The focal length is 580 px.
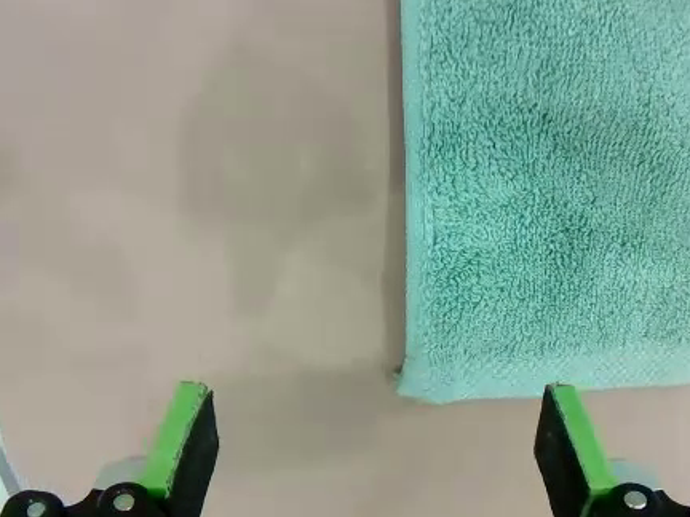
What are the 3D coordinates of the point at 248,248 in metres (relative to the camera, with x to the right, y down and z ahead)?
(-0.027, -0.003, 0.161)

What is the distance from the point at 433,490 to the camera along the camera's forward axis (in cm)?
19.6

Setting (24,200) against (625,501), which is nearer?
(625,501)

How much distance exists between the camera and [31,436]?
18.4 centimetres

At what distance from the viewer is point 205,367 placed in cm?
17.5

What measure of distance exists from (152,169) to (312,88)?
0.162 ft

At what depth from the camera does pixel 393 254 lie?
0.163 m

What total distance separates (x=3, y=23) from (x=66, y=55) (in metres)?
0.024

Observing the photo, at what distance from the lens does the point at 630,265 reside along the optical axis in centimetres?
16.6

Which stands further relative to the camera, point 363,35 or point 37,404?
point 37,404

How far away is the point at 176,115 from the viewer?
148mm

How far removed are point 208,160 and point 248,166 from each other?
0.011m

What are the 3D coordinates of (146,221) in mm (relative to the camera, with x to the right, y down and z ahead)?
(-57, -10, 158)

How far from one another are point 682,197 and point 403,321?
0.316 feet

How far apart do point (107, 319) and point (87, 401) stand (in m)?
0.034

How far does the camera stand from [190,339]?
171 mm

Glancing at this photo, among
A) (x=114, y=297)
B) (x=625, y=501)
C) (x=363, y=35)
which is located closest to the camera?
(x=625, y=501)

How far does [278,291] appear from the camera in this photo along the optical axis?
166mm

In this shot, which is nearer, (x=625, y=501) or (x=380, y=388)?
(x=625, y=501)

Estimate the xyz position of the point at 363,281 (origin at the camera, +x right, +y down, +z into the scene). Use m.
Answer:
(0.005, 0.007, 0.166)

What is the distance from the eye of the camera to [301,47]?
0.142 m

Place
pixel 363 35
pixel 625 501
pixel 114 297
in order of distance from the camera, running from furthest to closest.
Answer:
1. pixel 114 297
2. pixel 363 35
3. pixel 625 501

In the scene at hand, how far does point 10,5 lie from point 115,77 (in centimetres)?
4.1
